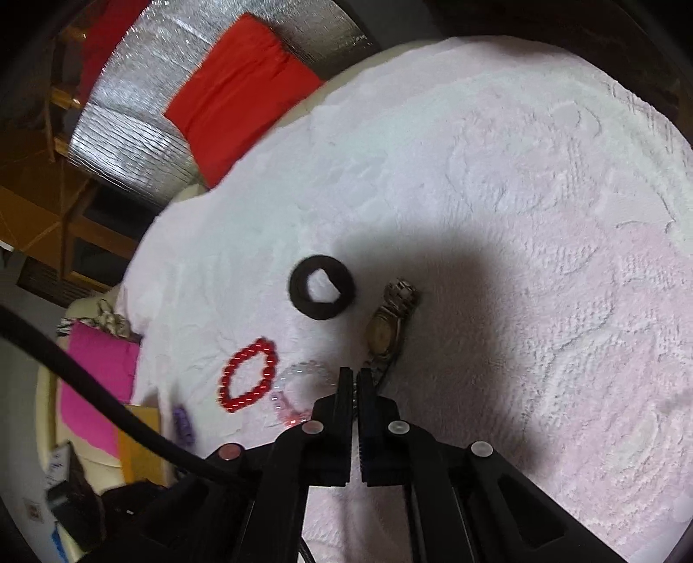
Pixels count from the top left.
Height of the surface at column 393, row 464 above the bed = 5 cm
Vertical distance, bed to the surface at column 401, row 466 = 5 cm
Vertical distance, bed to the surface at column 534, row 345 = 0 cm
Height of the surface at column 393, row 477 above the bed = 5 cm
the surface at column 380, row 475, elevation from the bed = 5 cm
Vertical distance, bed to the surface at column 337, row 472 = 6 cm
